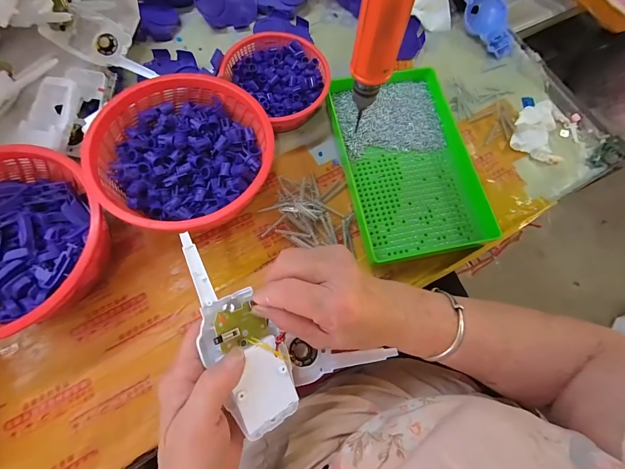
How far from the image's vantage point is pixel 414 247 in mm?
366

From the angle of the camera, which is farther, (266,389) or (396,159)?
(396,159)

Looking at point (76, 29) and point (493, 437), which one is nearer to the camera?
point (493, 437)

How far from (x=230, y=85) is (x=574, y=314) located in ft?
4.165

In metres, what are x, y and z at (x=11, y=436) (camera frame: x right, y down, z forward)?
(-0.283, 0.189, 0.297)

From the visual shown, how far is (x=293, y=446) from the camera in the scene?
298mm

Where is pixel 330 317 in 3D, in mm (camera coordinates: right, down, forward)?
(13, 56, 216)

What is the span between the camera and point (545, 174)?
1.364ft

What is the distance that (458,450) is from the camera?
20.2 cm

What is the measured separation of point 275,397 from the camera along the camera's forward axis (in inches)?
9.84

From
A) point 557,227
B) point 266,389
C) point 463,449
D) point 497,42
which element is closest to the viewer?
point 463,449

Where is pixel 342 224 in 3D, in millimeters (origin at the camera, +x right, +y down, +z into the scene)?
(35, -12, 371)

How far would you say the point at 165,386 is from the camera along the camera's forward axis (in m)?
0.221

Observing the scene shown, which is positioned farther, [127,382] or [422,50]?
[422,50]

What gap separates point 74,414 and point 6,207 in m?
0.219

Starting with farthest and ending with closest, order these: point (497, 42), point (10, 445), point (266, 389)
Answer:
point (497, 42) → point (10, 445) → point (266, 389)

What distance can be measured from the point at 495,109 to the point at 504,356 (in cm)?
33.9

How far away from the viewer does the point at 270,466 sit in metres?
0.289

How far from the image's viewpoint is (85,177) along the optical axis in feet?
0.984

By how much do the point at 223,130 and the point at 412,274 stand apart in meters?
0.272

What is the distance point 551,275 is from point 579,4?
32.57 inches

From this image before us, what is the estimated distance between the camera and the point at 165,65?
1.444ft

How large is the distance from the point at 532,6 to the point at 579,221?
0.825m
